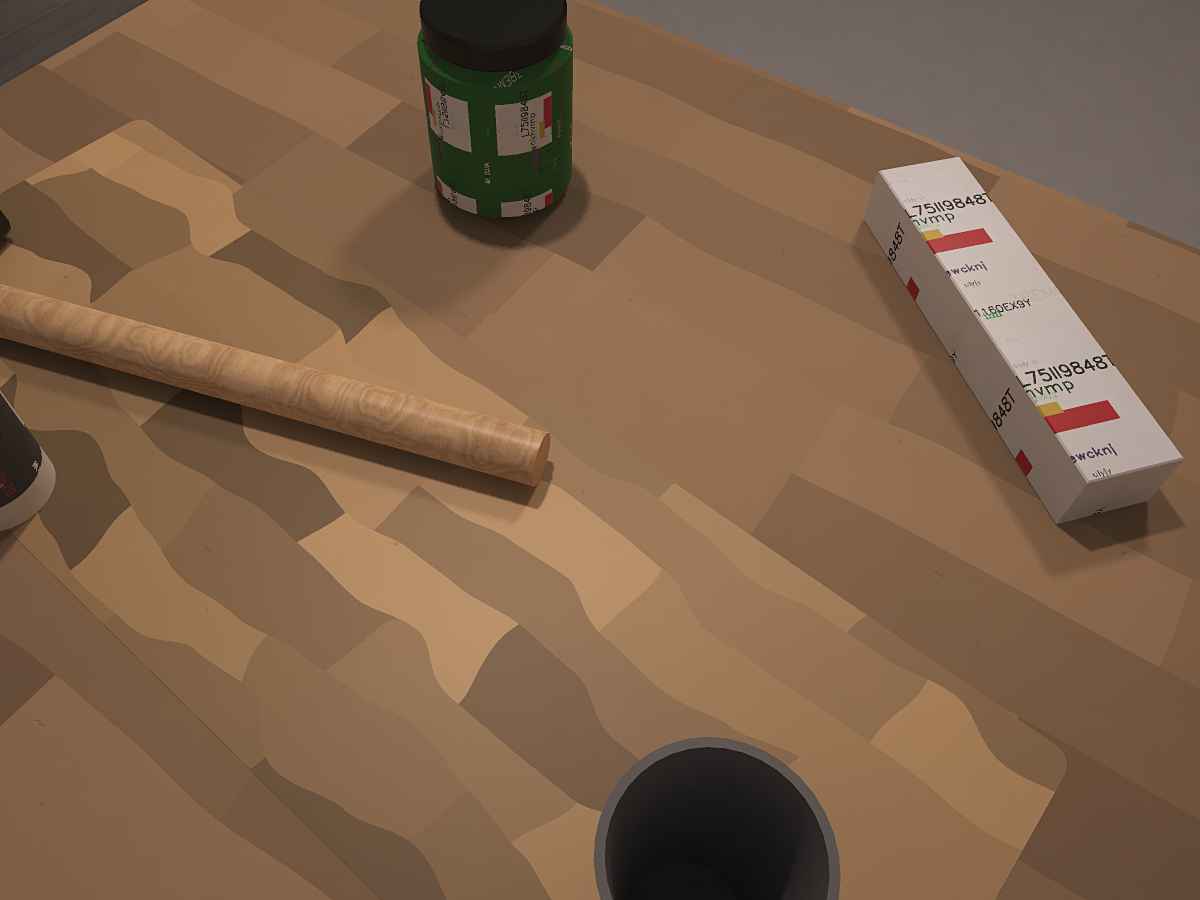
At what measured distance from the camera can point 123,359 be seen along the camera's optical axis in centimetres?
47.1

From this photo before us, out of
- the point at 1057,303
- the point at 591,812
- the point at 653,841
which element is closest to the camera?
the point at 653,841

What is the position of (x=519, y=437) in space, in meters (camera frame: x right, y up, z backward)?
(-0.035, 0.005, -0.444)

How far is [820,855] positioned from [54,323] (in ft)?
1.33

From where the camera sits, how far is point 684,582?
1.425 feet

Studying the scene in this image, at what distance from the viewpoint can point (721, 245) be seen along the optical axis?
55.4 cm

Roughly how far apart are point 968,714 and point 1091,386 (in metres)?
0.16

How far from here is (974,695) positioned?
40.9 centimetres

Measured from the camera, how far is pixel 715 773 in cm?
30.9

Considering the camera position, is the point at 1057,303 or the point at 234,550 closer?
the point at 234,550

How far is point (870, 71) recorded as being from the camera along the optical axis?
201.1cm

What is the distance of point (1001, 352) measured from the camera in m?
0.47

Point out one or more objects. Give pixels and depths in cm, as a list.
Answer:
- jar (498, 102): 49.3 cm

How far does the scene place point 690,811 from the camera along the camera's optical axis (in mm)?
331

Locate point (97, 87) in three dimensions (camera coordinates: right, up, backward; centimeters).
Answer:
(-30.3, 21.9, -61.6)

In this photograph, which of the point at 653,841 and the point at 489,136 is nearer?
the point at 653,841

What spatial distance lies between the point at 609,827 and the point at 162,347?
0.31 metres

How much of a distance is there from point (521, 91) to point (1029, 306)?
0.866ft
